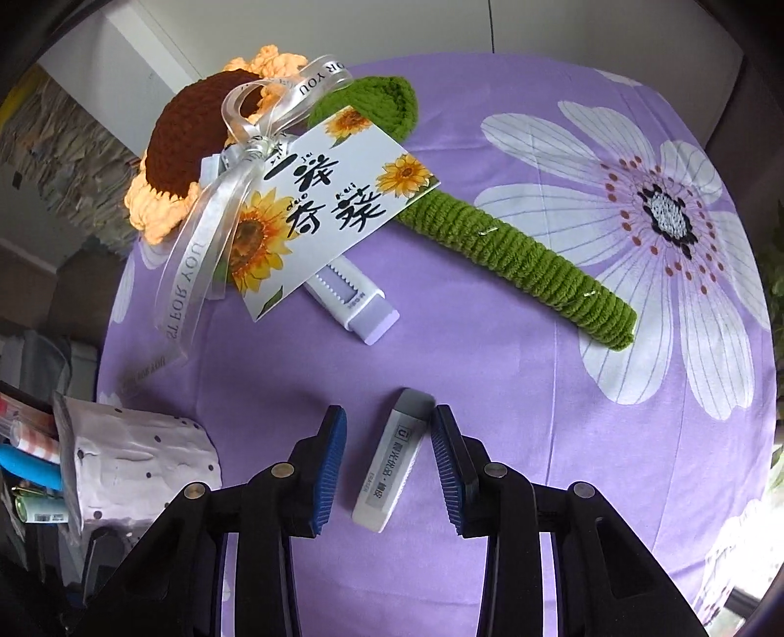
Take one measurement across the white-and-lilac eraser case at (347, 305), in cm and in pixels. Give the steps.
Physical size: about 2.4 cm
Endpoints: (334, 319), (372, 281)
Apparent size = sqrt((372 - 334)^2 + (319 - 281)^2) = 54 px
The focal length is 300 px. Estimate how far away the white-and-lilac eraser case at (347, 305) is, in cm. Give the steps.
Distance from the camera = focal length * physical size / apparent size = 300 * 2.4 / 54 = 13.3 cm
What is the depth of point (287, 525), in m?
0.061
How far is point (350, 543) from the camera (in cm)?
12.0
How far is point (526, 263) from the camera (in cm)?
11.4
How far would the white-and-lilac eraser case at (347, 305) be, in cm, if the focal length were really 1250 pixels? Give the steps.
Distance from the camera = focal length * physical size / apparent size = 1250 * 2.4 / 54 = 55.6 cm
